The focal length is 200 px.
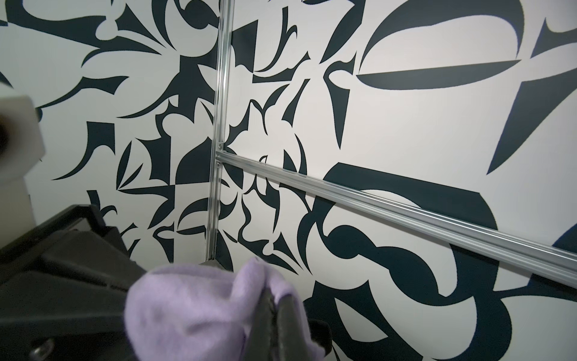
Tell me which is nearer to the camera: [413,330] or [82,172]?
[413,330]

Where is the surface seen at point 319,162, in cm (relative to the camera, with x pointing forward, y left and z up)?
(48.0, -10.3, 4.5)

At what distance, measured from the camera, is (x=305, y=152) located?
0.508m

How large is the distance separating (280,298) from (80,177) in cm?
69.6

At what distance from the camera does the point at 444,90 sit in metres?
0.306

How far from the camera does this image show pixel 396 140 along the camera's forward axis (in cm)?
35.9

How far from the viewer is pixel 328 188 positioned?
436 mm

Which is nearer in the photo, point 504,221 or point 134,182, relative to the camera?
point 504,221

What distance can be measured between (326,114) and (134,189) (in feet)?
1.984

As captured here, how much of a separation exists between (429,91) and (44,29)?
0.776 metres

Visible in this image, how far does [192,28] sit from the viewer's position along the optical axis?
635 millimetres

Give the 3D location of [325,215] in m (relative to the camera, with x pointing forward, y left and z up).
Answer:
(0.483, -0.116, -0.074)

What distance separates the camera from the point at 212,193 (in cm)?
79.7

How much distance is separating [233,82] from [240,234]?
50.0 centimetres

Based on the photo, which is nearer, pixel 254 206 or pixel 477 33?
pixel 477 33

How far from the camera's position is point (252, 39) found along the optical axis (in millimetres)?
615

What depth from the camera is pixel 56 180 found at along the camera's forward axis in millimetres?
509
